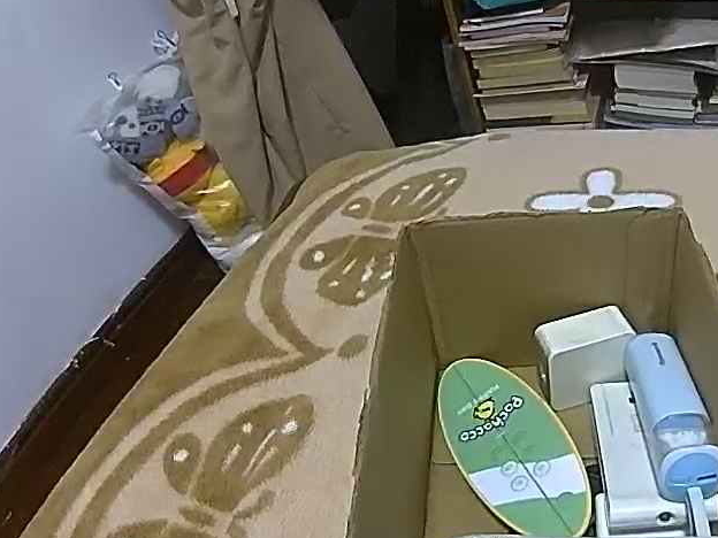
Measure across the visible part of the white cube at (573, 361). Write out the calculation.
Real size ≈ 4.5 cm
Endpoints: (543, 370), (625, 348)
Apparent size = √((625 − 543)² + (370 − 348)²) = 85 px
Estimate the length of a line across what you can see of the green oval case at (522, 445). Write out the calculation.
Real size ≈ 5.4 cm
Endpoints: (468, 483), (559, 420)
Apparent size = √((559 − 468)² + (483 − 420)²) = 111 px
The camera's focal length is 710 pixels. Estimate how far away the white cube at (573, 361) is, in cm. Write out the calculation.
Distance = focal length × real size / apparent size = 710 × 4.5 / 85 = 37.6 cm
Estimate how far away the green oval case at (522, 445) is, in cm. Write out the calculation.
Distance = focal length × real size / apparent size = 710 × 5.4 / 111 = 34.5 cm
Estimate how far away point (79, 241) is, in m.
1.146
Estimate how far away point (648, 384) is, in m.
0.324
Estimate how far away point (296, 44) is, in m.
1.102
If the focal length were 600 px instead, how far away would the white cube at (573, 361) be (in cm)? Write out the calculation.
Distance = focal length × real size / apparent size = 600 × 4.5 / 85 = 31.8 cm
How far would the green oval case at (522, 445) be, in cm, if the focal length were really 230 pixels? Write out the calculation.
Distance = focal length × real size / apparent size = 230 × 5.4 / 111 = 11.2 cm
